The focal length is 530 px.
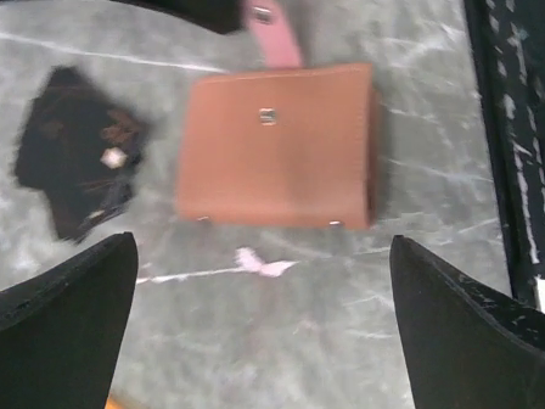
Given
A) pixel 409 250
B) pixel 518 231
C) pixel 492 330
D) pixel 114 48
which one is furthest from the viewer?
pixel 114 48

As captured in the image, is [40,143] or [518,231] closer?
[518,231]

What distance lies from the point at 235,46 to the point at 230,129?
0.053m

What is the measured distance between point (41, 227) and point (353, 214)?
0.211 meters

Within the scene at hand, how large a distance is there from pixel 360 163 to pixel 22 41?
0.259 meters

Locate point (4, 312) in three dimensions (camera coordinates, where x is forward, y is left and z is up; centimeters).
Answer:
(8.9, 4.5, -1.8)

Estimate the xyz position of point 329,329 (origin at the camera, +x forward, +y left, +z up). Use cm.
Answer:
(26.7, -2.9, -6.3)

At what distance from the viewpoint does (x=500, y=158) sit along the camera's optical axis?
239 mm

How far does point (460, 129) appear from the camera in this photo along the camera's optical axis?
0.807 ft

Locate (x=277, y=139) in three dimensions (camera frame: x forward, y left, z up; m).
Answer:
(0.263, -0.003, 0.033)

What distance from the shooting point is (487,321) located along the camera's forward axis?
0.281ft

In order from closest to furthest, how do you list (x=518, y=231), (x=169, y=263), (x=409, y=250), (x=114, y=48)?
1. (x=409, y=250)
2. (x=518, y=231)
3. (x=169, y=263)
4. (x=114, y=48)

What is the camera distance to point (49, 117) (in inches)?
13.13

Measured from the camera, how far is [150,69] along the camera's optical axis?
317mm

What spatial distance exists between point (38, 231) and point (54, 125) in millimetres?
70

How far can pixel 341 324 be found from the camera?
0.264 m

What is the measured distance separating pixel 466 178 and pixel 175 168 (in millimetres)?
160

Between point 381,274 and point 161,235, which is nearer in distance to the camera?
point 381,274

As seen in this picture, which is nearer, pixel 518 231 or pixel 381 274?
pixel 518 231

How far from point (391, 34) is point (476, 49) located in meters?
0.042

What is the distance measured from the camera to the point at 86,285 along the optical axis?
11.3cm

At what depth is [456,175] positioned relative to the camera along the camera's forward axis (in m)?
0.246

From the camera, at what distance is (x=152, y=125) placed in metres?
0.314
